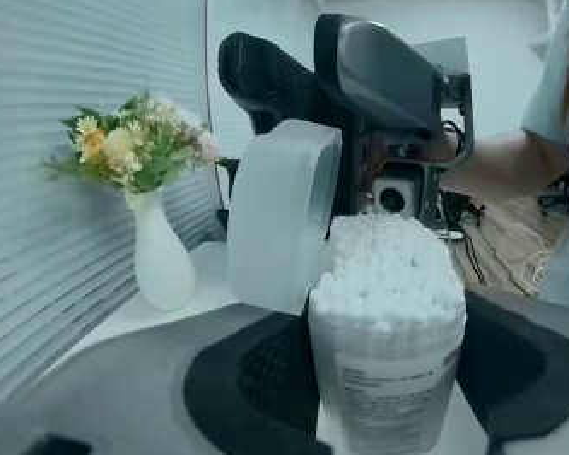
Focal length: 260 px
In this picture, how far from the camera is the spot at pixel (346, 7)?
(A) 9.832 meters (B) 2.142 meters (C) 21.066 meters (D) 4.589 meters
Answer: B
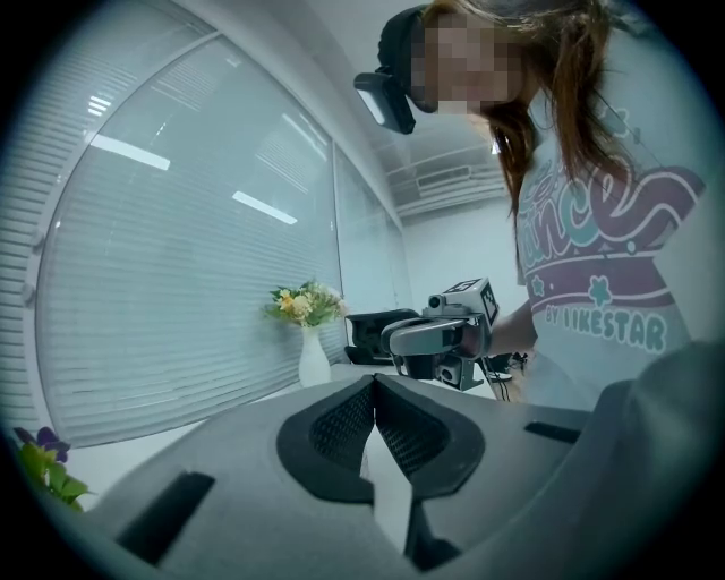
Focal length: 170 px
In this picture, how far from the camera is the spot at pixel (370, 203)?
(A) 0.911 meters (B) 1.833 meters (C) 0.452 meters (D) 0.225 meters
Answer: B
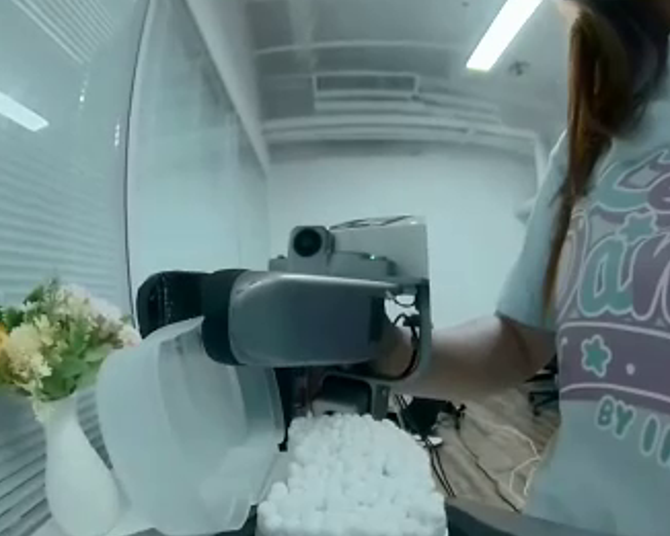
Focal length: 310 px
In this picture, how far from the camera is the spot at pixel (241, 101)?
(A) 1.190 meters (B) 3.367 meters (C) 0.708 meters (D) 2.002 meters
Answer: D
